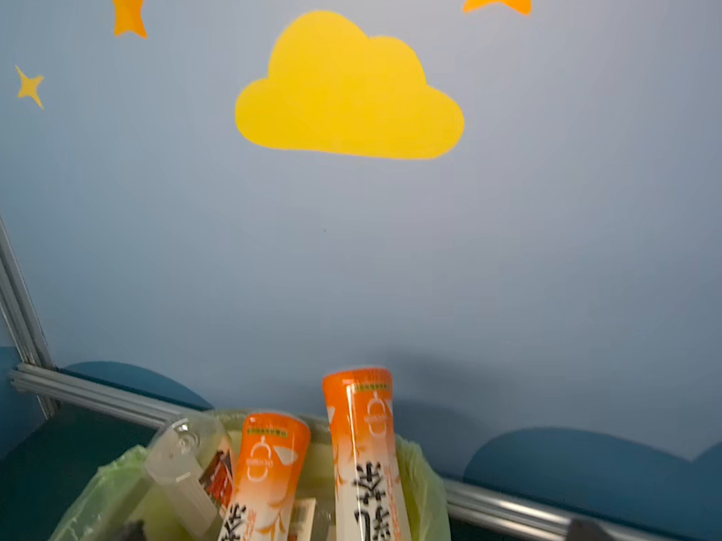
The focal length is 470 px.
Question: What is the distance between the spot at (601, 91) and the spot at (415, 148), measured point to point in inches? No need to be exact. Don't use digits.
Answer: Seven inches

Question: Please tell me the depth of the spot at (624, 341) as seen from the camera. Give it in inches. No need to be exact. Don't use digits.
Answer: Twenty inches

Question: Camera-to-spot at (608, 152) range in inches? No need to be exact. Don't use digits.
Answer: Seventeen inches

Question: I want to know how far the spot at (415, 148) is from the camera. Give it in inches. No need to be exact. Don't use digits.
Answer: Nineteen inches

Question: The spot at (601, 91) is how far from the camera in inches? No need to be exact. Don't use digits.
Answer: Sixteen inches

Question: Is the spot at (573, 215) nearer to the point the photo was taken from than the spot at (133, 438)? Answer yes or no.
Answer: Yes

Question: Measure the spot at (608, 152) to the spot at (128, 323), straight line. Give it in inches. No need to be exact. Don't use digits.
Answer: Twenty-seven inches

